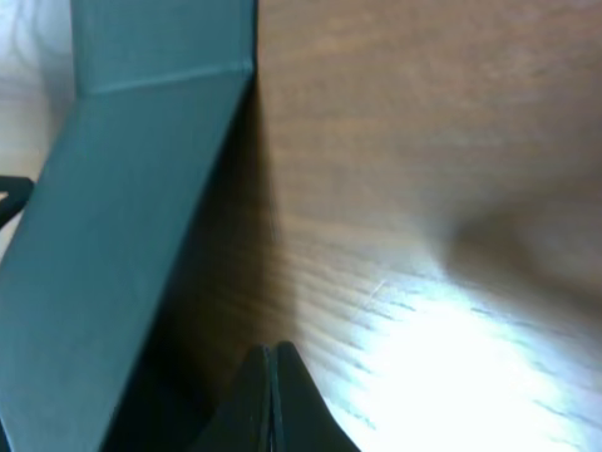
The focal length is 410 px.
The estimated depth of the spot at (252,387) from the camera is 7.2 cm.
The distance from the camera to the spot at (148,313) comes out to 13.8 cm.
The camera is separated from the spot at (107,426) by 13.1 cm.
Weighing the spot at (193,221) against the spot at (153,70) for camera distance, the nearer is the spot at (193,221).
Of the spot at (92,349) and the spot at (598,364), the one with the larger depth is the spot at (92,349).
